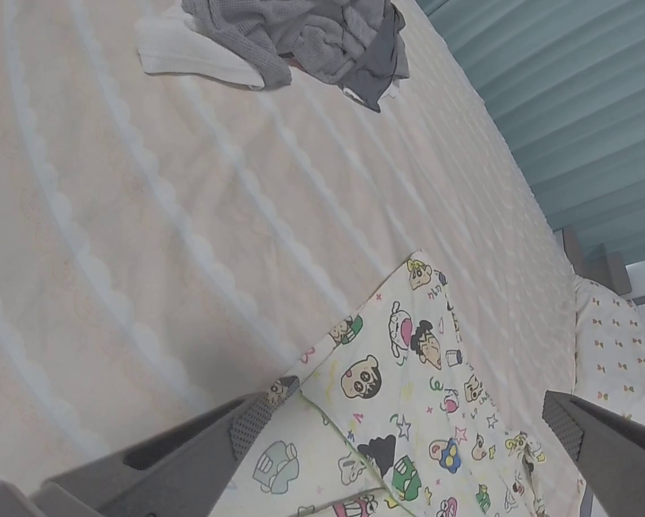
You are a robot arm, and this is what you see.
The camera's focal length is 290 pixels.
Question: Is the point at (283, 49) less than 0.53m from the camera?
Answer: yes

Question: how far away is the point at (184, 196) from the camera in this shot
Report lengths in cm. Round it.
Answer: 24

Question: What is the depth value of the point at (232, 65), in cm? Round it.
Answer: 28

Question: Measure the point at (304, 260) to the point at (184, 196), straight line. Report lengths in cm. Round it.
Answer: 12

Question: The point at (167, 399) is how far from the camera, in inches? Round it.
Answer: 8

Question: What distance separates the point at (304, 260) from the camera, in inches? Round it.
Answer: 12

